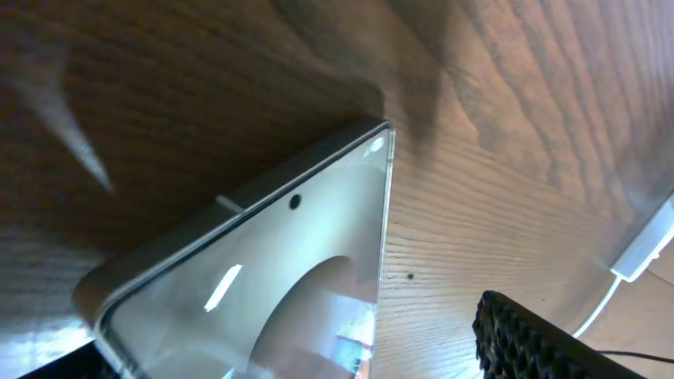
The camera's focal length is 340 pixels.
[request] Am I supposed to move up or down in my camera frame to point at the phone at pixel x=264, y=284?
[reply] up
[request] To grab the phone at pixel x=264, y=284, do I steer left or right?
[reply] left
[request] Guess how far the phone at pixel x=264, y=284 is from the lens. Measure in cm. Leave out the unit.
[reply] 8.2
